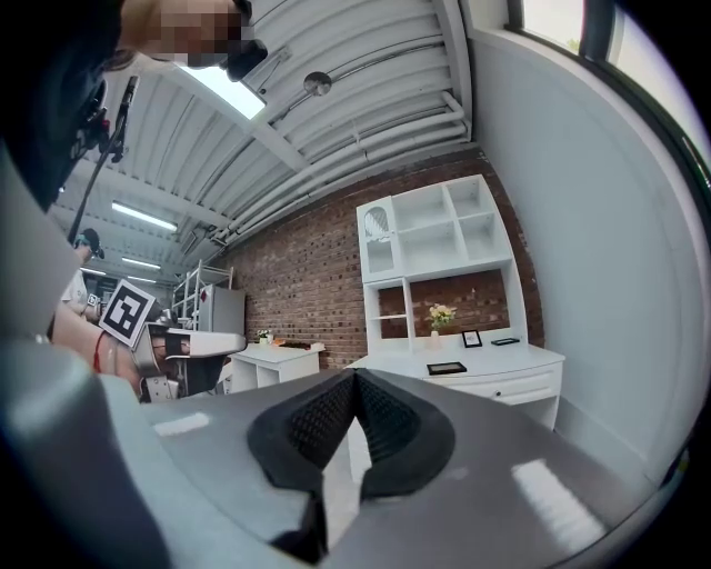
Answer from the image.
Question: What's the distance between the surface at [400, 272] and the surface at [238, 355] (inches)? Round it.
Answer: 62 in

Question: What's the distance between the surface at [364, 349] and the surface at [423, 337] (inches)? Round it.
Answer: 20 in

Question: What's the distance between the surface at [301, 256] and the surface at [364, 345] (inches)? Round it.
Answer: 49 in

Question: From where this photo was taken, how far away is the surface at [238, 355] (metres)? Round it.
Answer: 1.31 m

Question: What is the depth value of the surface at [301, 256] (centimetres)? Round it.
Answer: 191 cm

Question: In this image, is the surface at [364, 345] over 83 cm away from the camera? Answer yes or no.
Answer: yes

